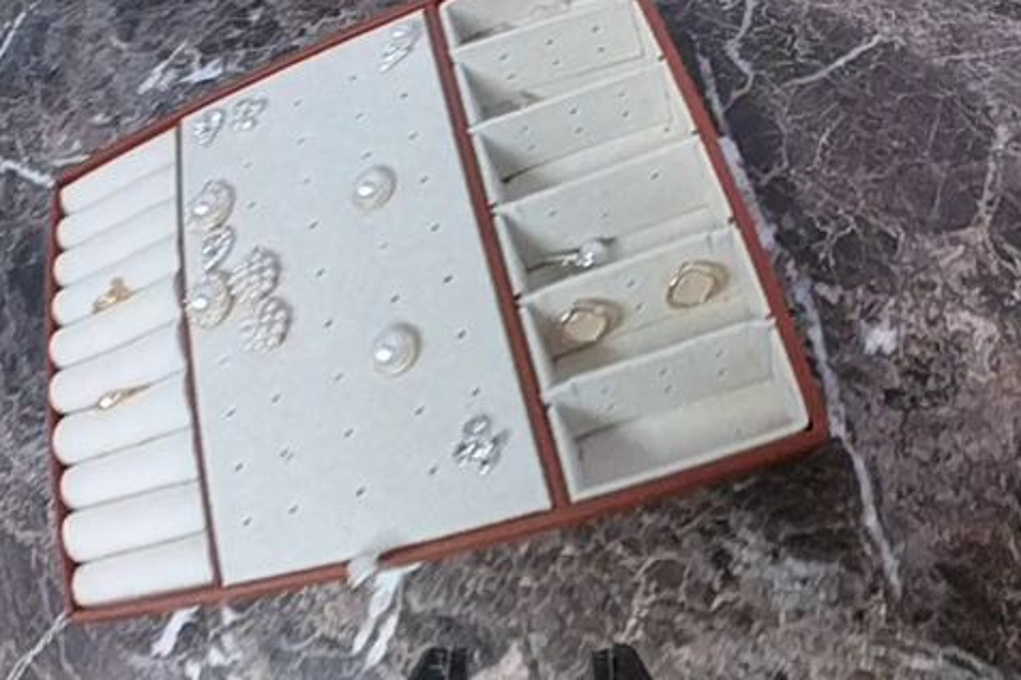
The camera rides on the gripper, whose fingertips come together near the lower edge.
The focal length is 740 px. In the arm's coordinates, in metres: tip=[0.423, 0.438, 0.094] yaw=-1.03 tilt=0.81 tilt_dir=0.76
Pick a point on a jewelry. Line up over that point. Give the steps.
Jewelry: at (700, 279)
Spot straight below the gripper: (599, 625)
Gap right in the picture ~ 0.028 m
Gap up in the picture ~ 0.080 m
Picture right, in the arm's axes = (cos(yaw), sin(yaw)) = (cos(-1.03), sin(-1.03)) = (0.515, -0.857)
Picture up, in the arm's axes = (-sin(yaw), cos(yaw)) = (0.857, 0.515)
Move = gap right * picture right + gap up * picture up = 0.028 * (0.515, -0.857) + 0.080 * (0.857, 0.515) = (0.083, 0.017) m
New position = tip + move = (0.423, 0.438) + (0.083, 0.017) = (0.506, 0.455) m
Length of the move = sqrt(0.083**2 + 0.017**2) = 0.085 m
Lined up already (within 0.02 m)? 0.085 >= 0.02, so no
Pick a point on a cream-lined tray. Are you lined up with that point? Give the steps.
Cream-lined tray: at (427, 297)
Spot straight below the gripper: (599, 625)
Gap right in the picture ~ -0.036 m
Gap up in the picture ~ 0.078 m
Picture right, in the arm's axes = (cos(yaw), sin(yaw)) = (cos(-1.03), sin(-1.03)) = (0.515, -0.857)
Picture up, in the arm's axes = (-sin(yaw), cos(yaw)) = (0.857, 0.515)
Move = gap right * picture right + gap up * picture up = -0.036 * (0.515, -0.857) + 0.078 * (0.857, 0.515) = (0.048, 0.071) m
New position = tip + move = (0.423, 0.438) + (0.048, 0.071) = (0.471, 0.509) m
Length of the move = sqrt(0.048**2 + 0.071**2) = 0.086 m
Lined up (within 0.02 m)? 0.086 >= 0.02, so no
